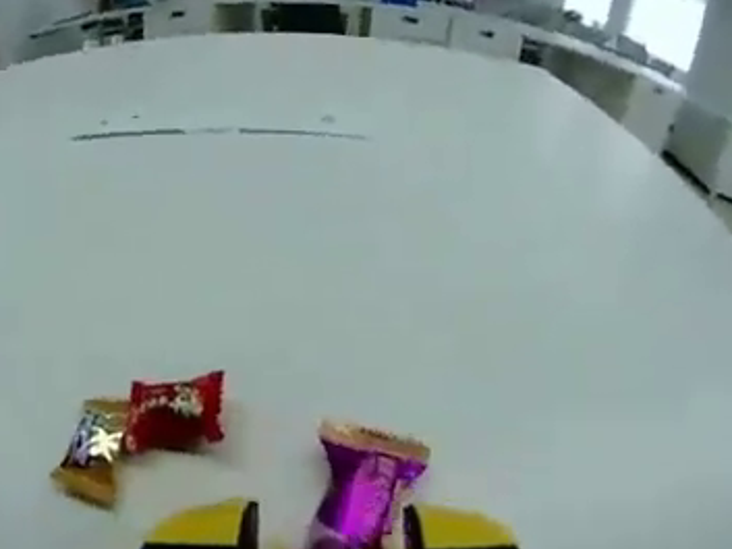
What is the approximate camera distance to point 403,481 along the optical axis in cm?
13.5

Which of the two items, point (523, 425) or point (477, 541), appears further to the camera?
point (523, 425)

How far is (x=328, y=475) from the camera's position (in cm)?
14.4

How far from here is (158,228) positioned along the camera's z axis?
0.805ft

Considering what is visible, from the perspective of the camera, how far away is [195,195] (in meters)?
0.279

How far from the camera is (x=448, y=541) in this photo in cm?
8.0

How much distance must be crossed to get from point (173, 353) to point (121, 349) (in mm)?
26

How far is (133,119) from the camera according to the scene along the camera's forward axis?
0.390 m

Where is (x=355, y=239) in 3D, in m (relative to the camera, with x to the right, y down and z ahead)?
(-0.006, -0.021, 0.256)

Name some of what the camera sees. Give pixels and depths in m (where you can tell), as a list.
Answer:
- gold candy [94, 450]: 0.125 m
- purple-wrapped candy [339, 535]
- red candy [177, 411]: 0.136 m
- white table [509, 282]: 0.242 m

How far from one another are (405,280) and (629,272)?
17.1cm

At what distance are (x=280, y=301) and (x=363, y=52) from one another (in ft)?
2.126

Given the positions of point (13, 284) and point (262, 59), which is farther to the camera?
point (262, 59)

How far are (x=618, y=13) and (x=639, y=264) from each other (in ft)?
16.737

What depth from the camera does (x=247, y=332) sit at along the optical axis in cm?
19.1

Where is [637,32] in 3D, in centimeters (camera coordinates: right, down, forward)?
(284.7, -257.2, 339.1)

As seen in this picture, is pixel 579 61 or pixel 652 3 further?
pixel 652 3

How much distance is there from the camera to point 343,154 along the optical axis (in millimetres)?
348
